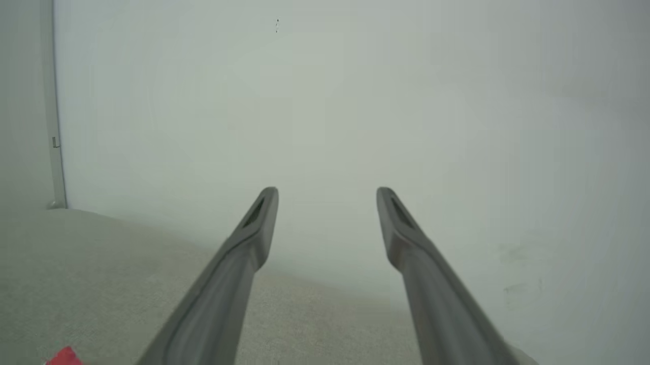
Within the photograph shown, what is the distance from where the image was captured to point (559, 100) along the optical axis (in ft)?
1.562

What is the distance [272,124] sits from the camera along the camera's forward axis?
0.629 metres

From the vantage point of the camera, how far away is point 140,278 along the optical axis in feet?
1.315

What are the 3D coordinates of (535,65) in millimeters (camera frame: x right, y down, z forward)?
(426, -229, 476)

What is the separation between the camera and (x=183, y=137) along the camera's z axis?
2.297 feet

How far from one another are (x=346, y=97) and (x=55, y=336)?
0.614 meters

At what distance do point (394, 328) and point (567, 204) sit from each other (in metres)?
0.455

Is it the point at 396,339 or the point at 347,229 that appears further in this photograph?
the point at 347,229

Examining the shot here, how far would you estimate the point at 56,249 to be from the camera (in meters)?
0.432

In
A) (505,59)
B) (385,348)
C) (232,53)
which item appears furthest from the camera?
(232,53)

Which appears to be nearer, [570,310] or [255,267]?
[255,267]

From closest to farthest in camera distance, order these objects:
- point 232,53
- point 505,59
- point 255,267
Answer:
point 255,267 < point 505,59 < point 232,53

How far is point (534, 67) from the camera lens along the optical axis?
0.477 metres

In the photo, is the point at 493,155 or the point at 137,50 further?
the point at 137,50

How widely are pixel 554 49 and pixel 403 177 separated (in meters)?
0.385

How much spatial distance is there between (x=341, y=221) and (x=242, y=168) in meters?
0.299

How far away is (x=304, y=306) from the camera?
0.413 meters

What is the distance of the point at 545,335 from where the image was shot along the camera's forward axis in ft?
1.817

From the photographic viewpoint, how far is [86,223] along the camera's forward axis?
54.6cm

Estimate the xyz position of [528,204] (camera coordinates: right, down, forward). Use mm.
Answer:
(445, 53, 521)

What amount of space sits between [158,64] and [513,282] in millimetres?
1066

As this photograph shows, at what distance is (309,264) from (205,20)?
2.278 ft

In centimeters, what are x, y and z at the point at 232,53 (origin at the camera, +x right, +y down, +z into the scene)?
(-22.8, -32.1, 62.4)
